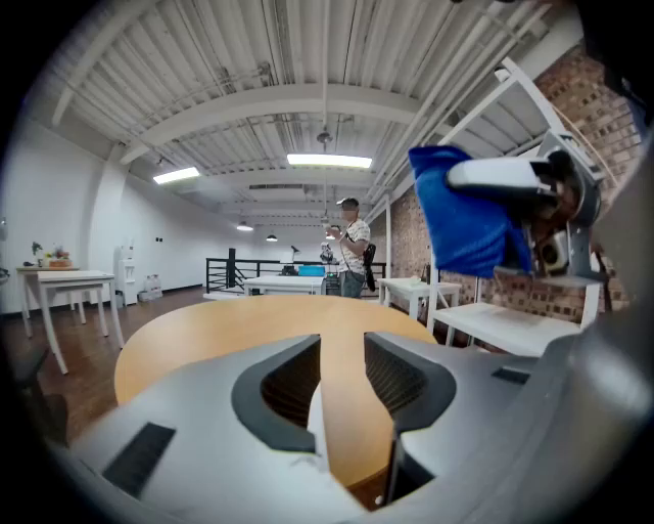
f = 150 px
Prompt: Could you figure out which of the spot at pixel <362, 280> and the spot at pixel <199, 236> is farther away? Reply in plain English.
Response: Farther: the spot at pixel <199, 236>

Prompt: Find the distance between the spot at pixel <396, 197> and the camera. Reply in plain English.
Response: Somewhere near 3.02 m.

Prompt: whats closer to the camera the spot at pixel <219, 173> or the spot at pixel <218, 143>
Reply in plain English.
Response: It's the spot at pixel <218, 143>.

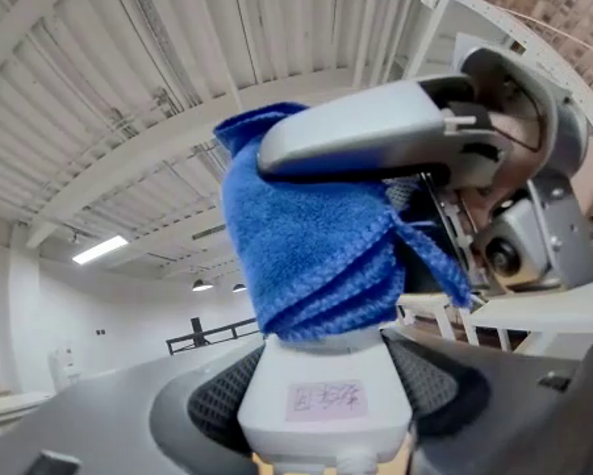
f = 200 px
Prompt: Could you figure out which of the spot at pixel <297, 278> and the spot at pixel <392, 63> is farther away? Reply in plain English.
Response: Farther: the spot at pixel <392, 63>

Prompt: Find the distance between the spot at pixel <312, 96> and the camera. Reply in plain English.
Response: Somewhere near 1.52 m.

Prompt: whats closer to the camera the spot at pixel <136, 282> or the spot at pixel <207, 319>
Reply in plain English.
Response: It's the spot at pixel <136, 282>.

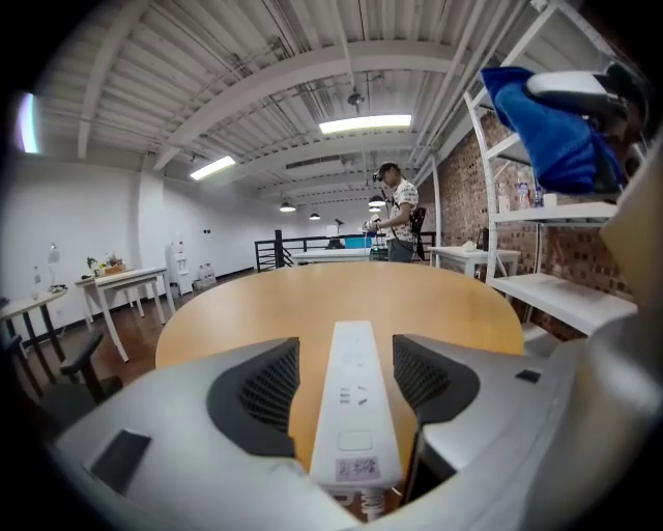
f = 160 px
Prompt: Could you figure out which of the spot at pixel <287, 310> and the spot at pixel <449, 197> is farther away? Reply in plain English.
Response: Farther: the spot at pixel <449, 197>

Prompt: Find the distance between the spot at pixel <354, 240> and the camera. Reply in plain English.
Response: Somewhere near 2.15 m.

Prompt: whats closer to the camera the spot at pixel <243, 176> or the spot at pixel <223, 290>
Reply in plain English.
Response: It's the spot at pixel <223, 290>.

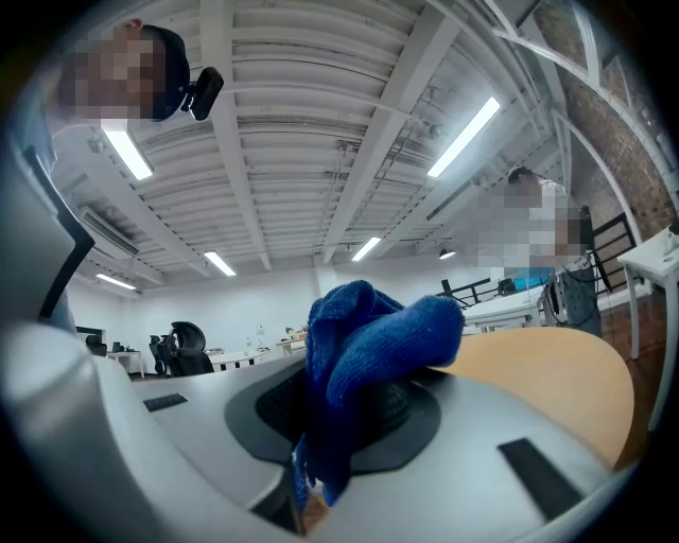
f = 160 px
Prompt: Could you figure out which of the spot at pixel <442, 211> and the spot at pixel <216, 153> is farther away? Reply in plain English.
Response: Farther: the spot at pixel <442, 211>

Prompt: Find the distance between the spot at pixel <225, 327> and the camera. Reply in plain English.
Response: Somewhere near 3.25 m.

Prompt: whats closer to the camera the spot at pixel <228, 343> or the spot at pixel <387, 246>
Reply in plain English.
Response: It's the spot at pixel <228, 343>.

